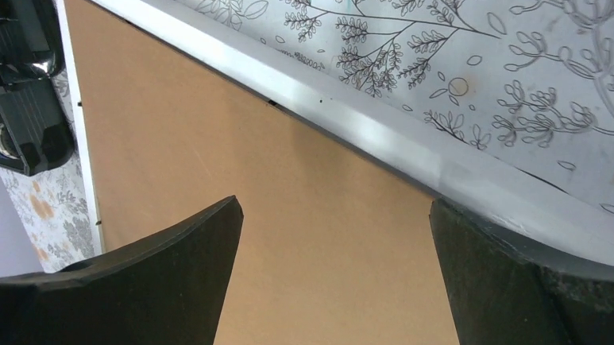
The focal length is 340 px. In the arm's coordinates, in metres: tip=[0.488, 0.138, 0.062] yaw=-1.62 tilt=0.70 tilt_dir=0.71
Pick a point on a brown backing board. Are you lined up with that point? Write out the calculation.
Brown backing board: pixel (337, 283)
Spot straight below the gripper: (365, 177)
Gap right in the image ≈ -0.020 m
Gap up in the image ≈ -0.080 m
Image right, in the arm's axes = (cos(yaw), sin(yaw)) = (cos(-1.62), sin(-1.62)) = (-0.049, -0.999)
Image up, in the arm's axes = (-sin(yaw), cos(yaw)) = (0.999, -0.049)
Move = gap right · image right + gap up · image up = -0.020 · (-0.049, -0.999) + (-0.080) · (0.999, -0.049) = (-0.079, 0.024) m
Target = tip + move = (0.488, 0.138) + (-0.079, 0.024) = (0.409, 0.162) m
Distance to move = √((-0.079)² + 0.024²) = 0.083 m
Lined up (within 0.02 m)? 0.083 ≥ 0.02, so no
